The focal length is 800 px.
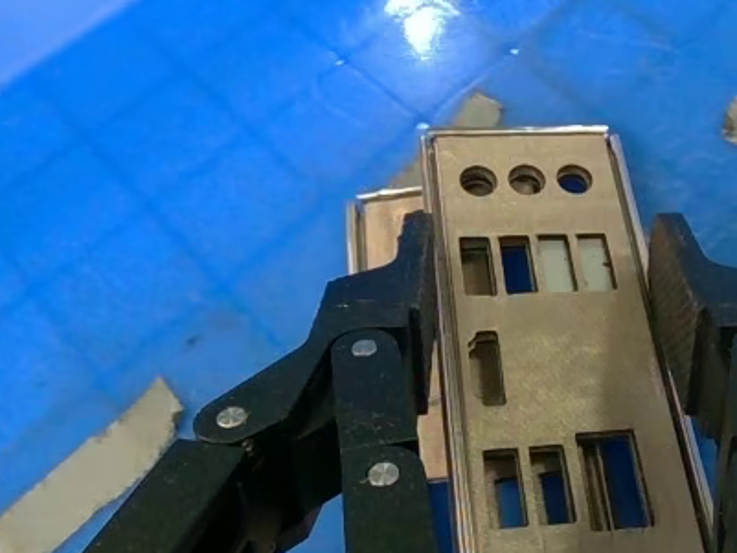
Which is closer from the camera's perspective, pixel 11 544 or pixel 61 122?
pixel 11 544

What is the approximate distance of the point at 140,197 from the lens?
26.9 cm

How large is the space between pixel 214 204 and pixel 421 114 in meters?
0.072

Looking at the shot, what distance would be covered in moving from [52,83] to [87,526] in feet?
0.533

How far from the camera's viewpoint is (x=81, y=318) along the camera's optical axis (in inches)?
9.92

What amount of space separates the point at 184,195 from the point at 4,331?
65 millimetres

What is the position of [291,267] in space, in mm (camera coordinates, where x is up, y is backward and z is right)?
(3, -243, -22)

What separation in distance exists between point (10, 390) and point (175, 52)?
0.421 ft

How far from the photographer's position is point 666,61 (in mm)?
249

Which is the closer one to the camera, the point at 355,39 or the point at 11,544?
the point at 11,544

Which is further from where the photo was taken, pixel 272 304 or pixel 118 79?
pixel 118 79

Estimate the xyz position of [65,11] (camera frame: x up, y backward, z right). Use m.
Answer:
(0.099, -0.309, -0.111)

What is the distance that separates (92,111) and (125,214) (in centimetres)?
5.0

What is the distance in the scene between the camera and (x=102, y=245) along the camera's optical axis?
0.264 metres

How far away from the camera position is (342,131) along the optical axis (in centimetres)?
26.3

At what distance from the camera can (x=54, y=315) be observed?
0.255 metres

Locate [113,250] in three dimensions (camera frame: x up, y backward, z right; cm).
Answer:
(0.8, -26.2, -7.8)

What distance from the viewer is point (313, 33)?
0.287 m

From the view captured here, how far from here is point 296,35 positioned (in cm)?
28.8

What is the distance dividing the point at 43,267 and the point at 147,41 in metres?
0.094

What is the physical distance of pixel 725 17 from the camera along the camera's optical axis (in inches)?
9.92
